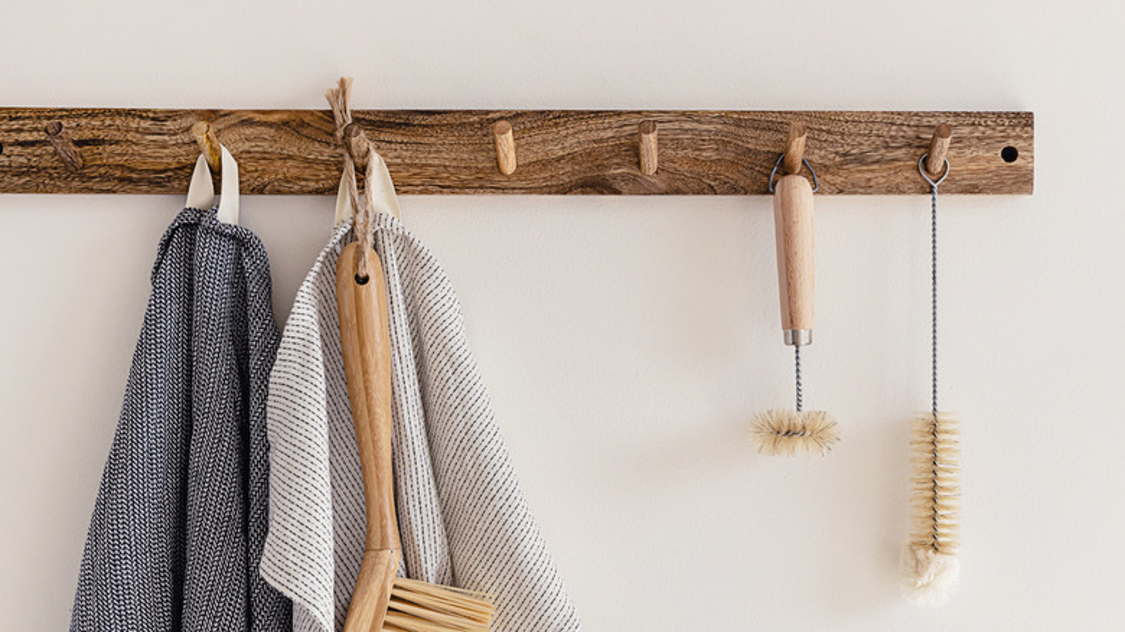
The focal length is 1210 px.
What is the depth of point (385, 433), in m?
0.776
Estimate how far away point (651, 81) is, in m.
0.858
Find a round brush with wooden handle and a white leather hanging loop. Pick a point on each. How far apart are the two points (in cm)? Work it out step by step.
Round brush with wooden handle: at (793, 308), depth: about 80.0 cm
White leather hanging loop: at (208, 188), depth: about 82.7 cm
Offset in the image plane: about 40.5 cm
Depth offset = 82.7 - 80.0 = 2.7 cm
Straight-line distance = sqrt(offset in the image plane^2 + depth offset^2) = sqrt(40.5^2 + 2.7^2) = 40.6 cm
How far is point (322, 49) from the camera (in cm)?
85.5
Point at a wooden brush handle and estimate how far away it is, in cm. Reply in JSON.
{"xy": [793, 256], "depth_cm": 80.1}
